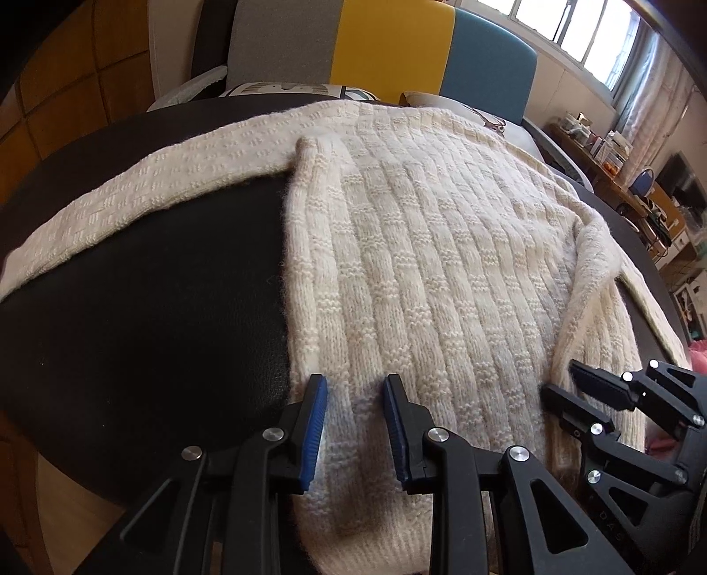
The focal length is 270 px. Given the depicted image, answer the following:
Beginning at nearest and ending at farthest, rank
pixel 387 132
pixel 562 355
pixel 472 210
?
pixel 562 355 → pixel 472 210 → pixel 387 132

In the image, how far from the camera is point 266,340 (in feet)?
0.44

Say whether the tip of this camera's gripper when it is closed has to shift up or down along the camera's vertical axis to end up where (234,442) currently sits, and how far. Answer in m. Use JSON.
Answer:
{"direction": "down", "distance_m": 0.027}

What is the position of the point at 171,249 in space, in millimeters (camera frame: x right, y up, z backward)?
(-124, 41, -154)

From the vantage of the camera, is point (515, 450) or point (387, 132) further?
point (387, 132)

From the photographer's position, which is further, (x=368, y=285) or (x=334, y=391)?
(x=368, y=285)

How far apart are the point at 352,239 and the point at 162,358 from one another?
0.14 m

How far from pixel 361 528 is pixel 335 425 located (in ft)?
0.19

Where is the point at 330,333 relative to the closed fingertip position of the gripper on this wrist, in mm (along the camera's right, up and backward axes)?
(-11, 23, -10)

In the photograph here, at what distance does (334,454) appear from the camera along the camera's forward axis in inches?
4.59

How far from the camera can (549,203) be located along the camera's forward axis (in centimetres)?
25.0

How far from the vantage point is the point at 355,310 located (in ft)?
0.49

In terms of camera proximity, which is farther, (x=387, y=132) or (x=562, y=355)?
(x=387, y=132)

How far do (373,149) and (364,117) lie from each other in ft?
0.31

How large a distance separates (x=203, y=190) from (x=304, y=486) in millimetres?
214

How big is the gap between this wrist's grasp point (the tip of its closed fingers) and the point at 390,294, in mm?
55

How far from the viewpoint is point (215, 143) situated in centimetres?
21.6

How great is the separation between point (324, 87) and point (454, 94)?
0.47 meters

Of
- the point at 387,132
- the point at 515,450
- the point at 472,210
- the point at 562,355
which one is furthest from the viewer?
the point at 387,132

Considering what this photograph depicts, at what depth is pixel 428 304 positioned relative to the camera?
0.510 ft

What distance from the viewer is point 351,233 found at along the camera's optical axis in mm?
174

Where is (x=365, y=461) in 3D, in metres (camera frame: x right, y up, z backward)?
(0.006, -0.073, -0.117)

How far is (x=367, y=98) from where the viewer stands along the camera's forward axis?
62.8 cm

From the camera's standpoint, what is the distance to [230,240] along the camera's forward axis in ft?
0.53

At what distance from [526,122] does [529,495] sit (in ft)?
4.04

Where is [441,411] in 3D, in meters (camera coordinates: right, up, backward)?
(0.046, -0.053, -0.129)

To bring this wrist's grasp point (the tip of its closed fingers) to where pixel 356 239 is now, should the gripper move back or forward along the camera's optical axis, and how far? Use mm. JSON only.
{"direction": "forward", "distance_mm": 42}
